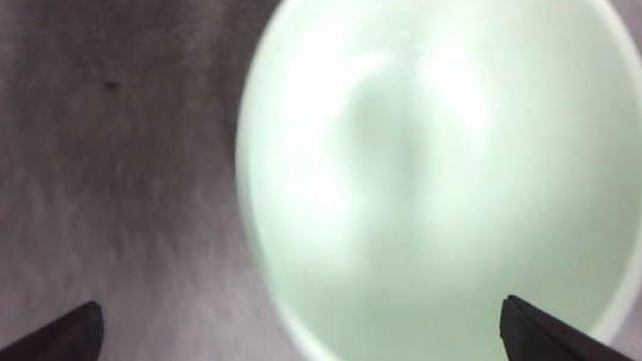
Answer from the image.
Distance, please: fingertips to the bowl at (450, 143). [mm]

115mm.

